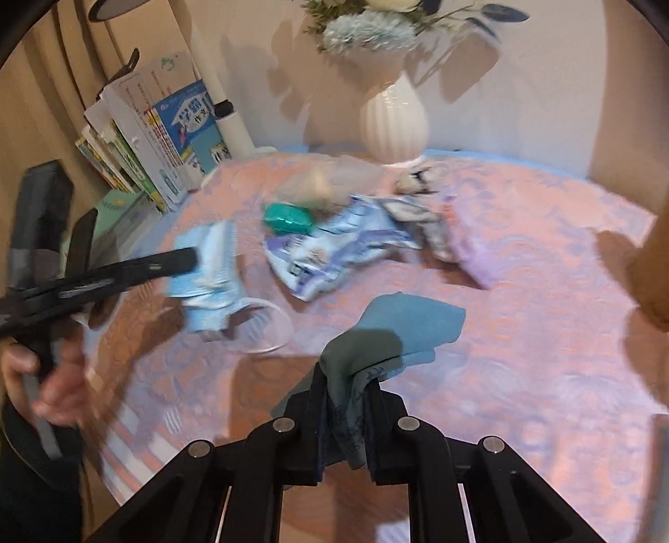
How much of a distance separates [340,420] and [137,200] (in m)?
0.531

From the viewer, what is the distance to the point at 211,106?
44.6cm

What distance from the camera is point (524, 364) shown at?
0.145 meters

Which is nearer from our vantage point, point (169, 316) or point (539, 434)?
point (539, 434)

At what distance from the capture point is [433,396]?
15.0 cm

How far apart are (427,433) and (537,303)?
16.8 centimetres

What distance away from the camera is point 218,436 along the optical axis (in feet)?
0.526

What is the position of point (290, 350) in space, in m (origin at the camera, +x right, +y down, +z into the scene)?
(-0.033, 0.058, 0.196)

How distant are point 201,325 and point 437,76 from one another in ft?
1.353

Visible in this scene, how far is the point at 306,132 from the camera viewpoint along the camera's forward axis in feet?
1.521

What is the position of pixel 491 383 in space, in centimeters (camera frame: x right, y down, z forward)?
(10.0, 6.9, 14.4)

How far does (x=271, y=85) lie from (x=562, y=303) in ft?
1.713

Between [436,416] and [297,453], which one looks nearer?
[297,453]

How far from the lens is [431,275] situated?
0.211 meters

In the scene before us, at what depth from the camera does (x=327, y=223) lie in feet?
0.679

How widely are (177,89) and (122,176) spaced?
209 millimetres

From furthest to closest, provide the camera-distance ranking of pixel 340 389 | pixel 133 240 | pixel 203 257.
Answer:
pixel 133 240, pixel 203 257, pixel 340 389

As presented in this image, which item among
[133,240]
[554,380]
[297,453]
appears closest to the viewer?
[297,453]

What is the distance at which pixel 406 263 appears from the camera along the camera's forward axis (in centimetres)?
22.6

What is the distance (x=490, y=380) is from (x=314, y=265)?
14.8 centimetres

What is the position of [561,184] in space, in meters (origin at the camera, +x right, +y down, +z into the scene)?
(0.283, -0.120, 0.248)

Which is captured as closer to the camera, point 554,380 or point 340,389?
point 340,389

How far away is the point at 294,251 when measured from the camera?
0.207 m
